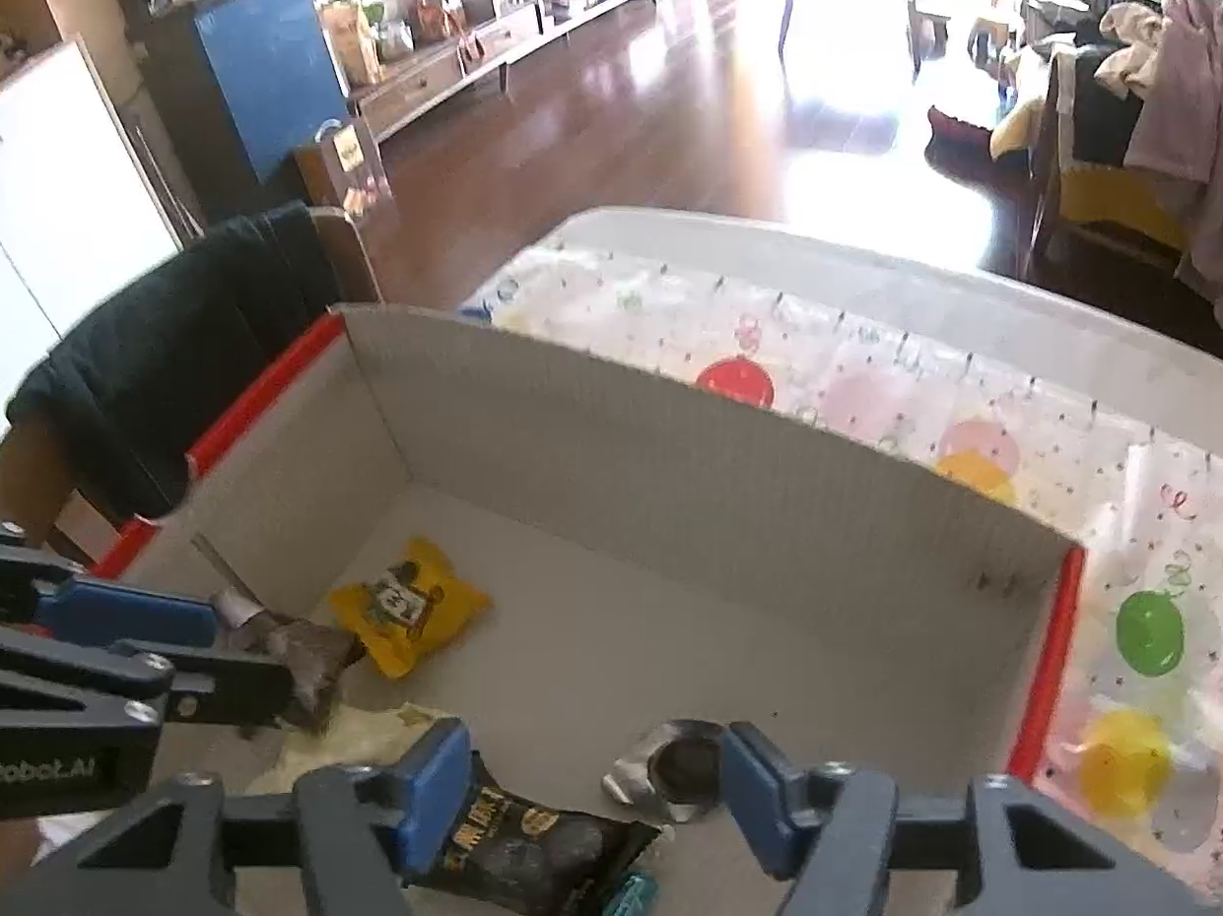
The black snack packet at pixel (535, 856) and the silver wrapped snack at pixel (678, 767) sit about 6.4 cm from each other.
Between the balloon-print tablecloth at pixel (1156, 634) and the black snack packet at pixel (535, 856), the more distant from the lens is the balloon-print tablecloth.
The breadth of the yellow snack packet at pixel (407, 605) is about 4.9 cm.
